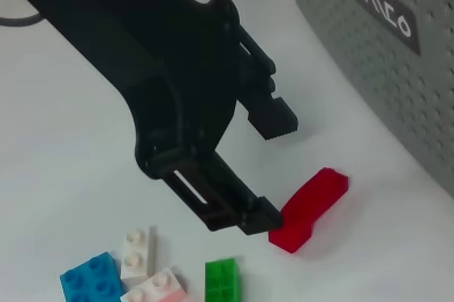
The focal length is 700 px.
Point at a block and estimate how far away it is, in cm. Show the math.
Position in the image: (310, 208)
Endpoints: (278, 246), (336, 172)
Span in pixels = √((336 − 278)² + (246 − 172)²) = 94 px
Actual span ≈ 4.9 cm
Distance = focal length × actual span ÷ span in pixels = 700 × 4.9 ÷ 94 = 36.5 cm
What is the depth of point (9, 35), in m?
0.548
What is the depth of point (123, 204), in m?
0.415
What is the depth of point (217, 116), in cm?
27.8
